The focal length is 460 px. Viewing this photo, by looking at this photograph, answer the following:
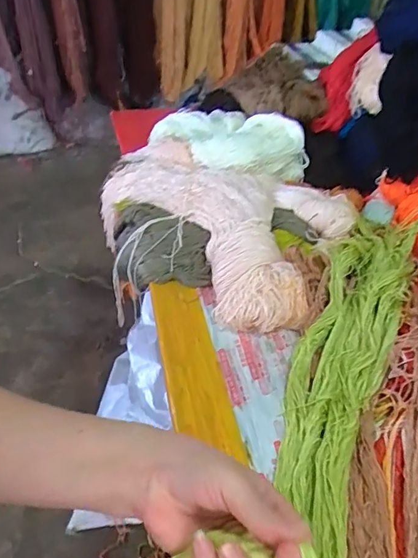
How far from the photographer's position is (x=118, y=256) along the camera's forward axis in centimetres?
70.6

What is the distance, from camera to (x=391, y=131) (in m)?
0.707

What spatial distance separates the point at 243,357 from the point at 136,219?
11.26 inches

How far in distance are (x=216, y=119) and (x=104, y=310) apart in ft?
2.495

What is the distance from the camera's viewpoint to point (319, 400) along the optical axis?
18.65 inches

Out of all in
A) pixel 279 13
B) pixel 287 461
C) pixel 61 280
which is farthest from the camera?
pixel 279 13

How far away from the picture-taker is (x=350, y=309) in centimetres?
55.2

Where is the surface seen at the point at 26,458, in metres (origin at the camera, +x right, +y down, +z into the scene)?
(-0.128, 0.125, 0.322)

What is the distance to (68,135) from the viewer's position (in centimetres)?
230.3

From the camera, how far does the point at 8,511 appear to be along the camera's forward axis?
99.1 cm

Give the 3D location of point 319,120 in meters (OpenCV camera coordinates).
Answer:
(0.193, -0.278, 0.821)

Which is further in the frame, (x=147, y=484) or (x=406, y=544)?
(x=406, y=544)

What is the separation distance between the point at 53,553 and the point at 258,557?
32.12 inches

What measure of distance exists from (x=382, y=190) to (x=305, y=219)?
186mm

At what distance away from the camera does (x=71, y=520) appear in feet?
3.159

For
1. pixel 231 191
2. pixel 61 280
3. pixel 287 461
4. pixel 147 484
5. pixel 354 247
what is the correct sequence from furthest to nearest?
pixel 61 280, pixel 231 191, pixel 354 247, pixel 287 461, pixel 147 484

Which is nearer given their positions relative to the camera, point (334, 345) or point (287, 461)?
point (287, 461)

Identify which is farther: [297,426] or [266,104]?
[266,104]

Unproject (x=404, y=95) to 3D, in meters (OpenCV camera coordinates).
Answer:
(0.279, -0.261, 0.669)

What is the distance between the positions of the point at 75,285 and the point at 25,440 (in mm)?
1225

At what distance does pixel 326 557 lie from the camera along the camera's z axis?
347 mm

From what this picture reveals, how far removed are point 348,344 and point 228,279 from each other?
16.4 centimetres

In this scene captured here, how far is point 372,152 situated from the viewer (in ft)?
2.467
